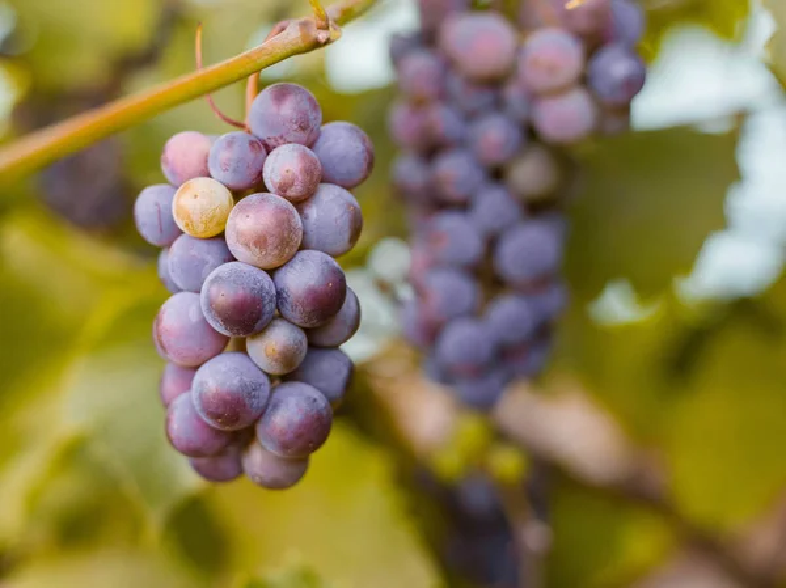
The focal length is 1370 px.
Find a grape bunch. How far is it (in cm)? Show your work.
Location: (256, 287)
Endpoints: (236, 476), (271, 87)
Size in pixels = √((271 − 236)² + (476 − 87)²) = 391 px
True size ≈ 8.0 cm
Depth = focal length × true size ÷ size in pixels = 1370 × 8.0 ÷ 391 = 28.0 cm
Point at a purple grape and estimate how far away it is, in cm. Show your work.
Location: (229, 392)
Endpoints: (220, 428), (240, 352)
Size in pixels = √((240 − 220)² + (428 − 352)²) = 79 px
True size ≈ 1.6 cm
Depth = focal length × true size ÷ size in pixels = 1370 × 1.6 ÷ 79 = 27.7 cm
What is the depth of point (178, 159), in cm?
29.0
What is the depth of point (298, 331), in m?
0.28
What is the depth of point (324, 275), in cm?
27.4
